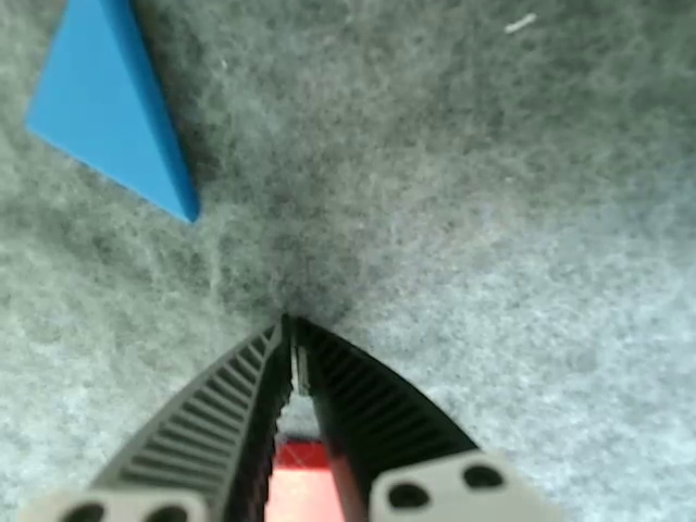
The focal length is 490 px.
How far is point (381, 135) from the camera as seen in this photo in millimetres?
95

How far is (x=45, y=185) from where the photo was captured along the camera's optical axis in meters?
0.106

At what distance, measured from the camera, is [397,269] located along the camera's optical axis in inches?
4.23

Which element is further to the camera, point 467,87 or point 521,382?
point 521,382

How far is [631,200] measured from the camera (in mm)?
95

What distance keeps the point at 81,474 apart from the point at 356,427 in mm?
112

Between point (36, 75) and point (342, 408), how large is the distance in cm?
8.5

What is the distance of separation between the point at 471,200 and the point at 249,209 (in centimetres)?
4.6

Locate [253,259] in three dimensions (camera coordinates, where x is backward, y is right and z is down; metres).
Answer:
(-0.110, -0.018, 0.001)

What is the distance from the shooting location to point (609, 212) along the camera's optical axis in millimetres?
97

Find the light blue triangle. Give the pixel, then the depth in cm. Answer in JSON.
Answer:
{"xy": [110, 103], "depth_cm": 8.5}

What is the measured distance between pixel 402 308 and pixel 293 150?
0.043m

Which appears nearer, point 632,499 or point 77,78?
point 77,78

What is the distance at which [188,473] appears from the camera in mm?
79

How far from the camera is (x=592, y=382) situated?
115mm

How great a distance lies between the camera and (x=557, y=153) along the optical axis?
0.306 feet

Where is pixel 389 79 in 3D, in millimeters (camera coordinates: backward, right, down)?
(-90, 10, -32)
